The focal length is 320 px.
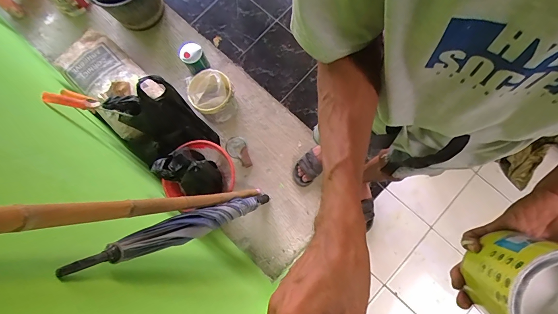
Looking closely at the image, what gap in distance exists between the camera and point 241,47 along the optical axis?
5.005 ft

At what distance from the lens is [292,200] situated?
1386mm

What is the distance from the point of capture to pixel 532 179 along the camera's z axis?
4.312 ft

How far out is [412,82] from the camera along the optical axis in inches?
12.70

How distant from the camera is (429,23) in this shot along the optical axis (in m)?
0.237

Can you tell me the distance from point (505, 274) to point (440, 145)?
218mm

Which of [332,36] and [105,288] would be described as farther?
[105,288]

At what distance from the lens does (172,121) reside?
1.283m

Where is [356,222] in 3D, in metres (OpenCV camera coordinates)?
(0.063, 0.053, 0.261)

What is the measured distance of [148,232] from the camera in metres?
0.561

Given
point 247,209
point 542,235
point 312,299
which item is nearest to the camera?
point 312,299

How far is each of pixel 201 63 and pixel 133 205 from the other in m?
1.014

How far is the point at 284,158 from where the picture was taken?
1.426 meters

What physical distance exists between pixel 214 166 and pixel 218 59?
26.50 inches

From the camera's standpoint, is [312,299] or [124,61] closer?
[312,299]

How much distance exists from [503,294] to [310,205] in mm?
1108

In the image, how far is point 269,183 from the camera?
141.3cm

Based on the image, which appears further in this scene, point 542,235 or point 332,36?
point 542,235

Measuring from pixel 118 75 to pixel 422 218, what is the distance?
4.759ft

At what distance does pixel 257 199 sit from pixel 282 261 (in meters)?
0.313

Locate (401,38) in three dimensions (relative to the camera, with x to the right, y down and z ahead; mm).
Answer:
(102, -99, 266)

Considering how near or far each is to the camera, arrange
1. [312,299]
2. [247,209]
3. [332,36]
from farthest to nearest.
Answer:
[247,209] > [332,36] > [312,299]

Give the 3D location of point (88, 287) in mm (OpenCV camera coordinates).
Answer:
(-252, 172, 421)
